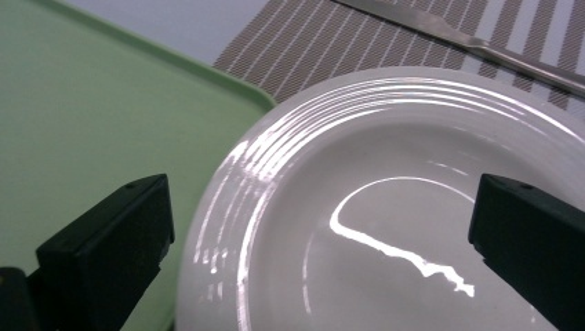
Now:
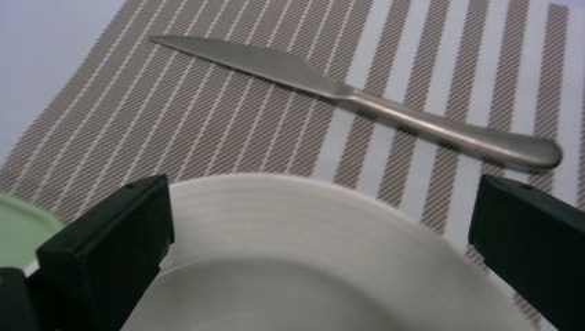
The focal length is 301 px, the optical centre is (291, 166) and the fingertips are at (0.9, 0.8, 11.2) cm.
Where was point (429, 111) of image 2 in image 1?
[544, 62]
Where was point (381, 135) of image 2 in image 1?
[503, 78]
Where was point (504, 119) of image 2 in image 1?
out of view
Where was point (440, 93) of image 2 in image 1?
[552, 52]
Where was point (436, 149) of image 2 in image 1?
[549, 92]
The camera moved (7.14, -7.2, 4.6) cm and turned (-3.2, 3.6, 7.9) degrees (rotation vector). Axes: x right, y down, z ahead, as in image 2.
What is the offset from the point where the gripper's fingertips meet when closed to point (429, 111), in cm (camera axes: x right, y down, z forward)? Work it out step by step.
Match in image 1: (544, 62)
Lens distortion: small
Without the rotation = (544, 62) rotated by (3.2, -3.6, -7.9) degrees = (502, 16)
Parallax in y = 16 - 111 = -95 px
Pixels from centre = 16 - 166 = -150 px
Depth = (focal length * move down - pixels from centre * move ahead) / parallax = (301 * (-7.2) - (-150) * 4.6) / (-95) = (-2167.2 - (-690)) / (-95) = -1477.2 / (-95) = 15.5 cm
Right of the camera = (x - centre x) * depth / focal length = (429 - 291) * 15.5 / 301 = 7.1 cm
Down from the camera = (y - centre y) * depth / focal length = (111 - 166) * 15.5 / 301 = -2.8 cm
Offset = (right, down, depth) - fingertips = (7.1, -2.8, 15.5) - (0.9, 0.8, 11.2) = (6.2, -3.6, 4.3) cm
Is that point where the fingertips would close? no
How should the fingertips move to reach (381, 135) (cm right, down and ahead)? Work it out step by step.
Match in image 1: (503, 78)
Lens distortion: small
Without the rotation = (503, 78) rotated by (3.2, -3.6, -7.9) degrees = (465, 37)
Parallax in y = 37 - 135 = -98 px
Pixels from centre = 37 - 166 = -129 px
Depth = (focal length * move down - pixels from centre * move ahead) / parallax = (301 * (-7.2) - (-129) * 4.6) / (-98) = (-2167.2 - (-593.4)) / (-98) = -1573.8 / (-98) = 16.1 cm
Right of the camera = (x - centre x) * depth / focal length = (381 - 291) * 16.1 / 301 = 4.8 cm
Down from the camera = (y - centre y) * depth / focal length = (135 - 166) * 16.1 / 301 = -1.7 cm
Offset = (right, down, depth) - fingertips = (4.8, -1.7, 16.1) - (0.9, 0.8, 11.2) = (3.9, -2.5, 4.9) cm
Is that point where the fingertips would close? no
